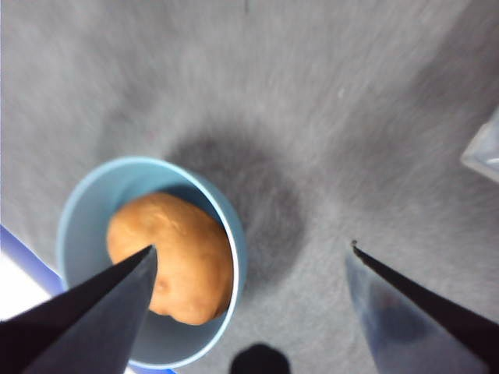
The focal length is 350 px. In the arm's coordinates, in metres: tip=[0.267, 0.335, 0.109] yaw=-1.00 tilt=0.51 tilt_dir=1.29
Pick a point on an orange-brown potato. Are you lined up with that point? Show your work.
Orange-brown potato: at (173, 258)
Where the gripper would land: (304, 227)
Gap right in the image: about -0.063 m
Gap up in the image: about -0.015 m
Image right, in the arm's axes = (cos(yaw), sin(yaw)) = (cos(-1.00), sin(-1.00)) = (0.540, -0.841)
Image up, in the arm's axes = (-sin(yaw), cos(yaw)) = (0.841, 0.540)
Move = gap right * image right + gap up * image up = -0.063 * (0.540, -0.841) + (-0.015) * (0.841, 0.540) = (-0.047, 0.045) m
Goal = tip + move = (0.267, 0.335) + (-0.047, 0.045) = (0.220, 0.380) m
Length of the move = sqrt((-0.047)^2 + 0.045^2) = 0.065 m
Lined up (within 0.02 m)? 0.065 >= 0.02, so no
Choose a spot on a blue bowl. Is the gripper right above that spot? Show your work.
Blue bowl: at (86, 226)
Where the gripper would land: (304, 227)
Gap right in the image: about -0.135 m
Gap up in the image: about -0.003 m
Image right, in the arm's axes = (cos(yaw), sin(yaw)) = (cos(-1.00), sin(-1.00)) = (0.540, -0.841)
Image up, in the arm's axes = (-sin(yaw), cos(yaw)) = (0.841, 0.540)
Move = gap right * image right + gap up * image up = -0.135 * (0.540, -0.841) + (-0.003) * (0.841, 0.540) = (-0.075, 0.112) m
Goal = tip + move = (0.267, 0.335) + (-0.075, 0.112) = (0.192, 0.447) m
Length of the move = sqrt((-0.075)^2 + 0.112^2) = 0.135 m
Lined up (within 0.02 m)? 0.135 >= 0.02, so no
